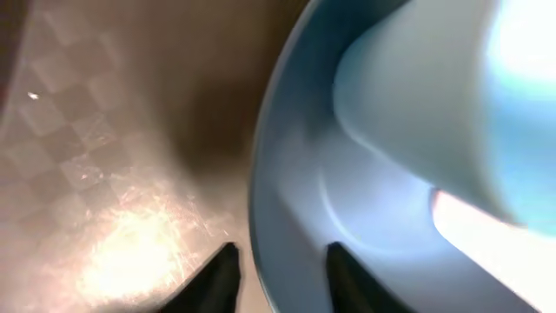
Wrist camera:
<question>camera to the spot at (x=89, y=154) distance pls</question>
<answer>4.5 inches</answer>
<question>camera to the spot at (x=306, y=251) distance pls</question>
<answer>4.9 inches</answer>
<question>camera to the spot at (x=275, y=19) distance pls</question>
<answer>4.8 inches</answer>
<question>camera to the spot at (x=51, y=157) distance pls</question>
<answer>4.4 inches</answer>
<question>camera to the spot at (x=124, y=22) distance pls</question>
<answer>4.3 inches</answer>
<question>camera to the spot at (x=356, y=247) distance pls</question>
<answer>5.9 inches</answer>
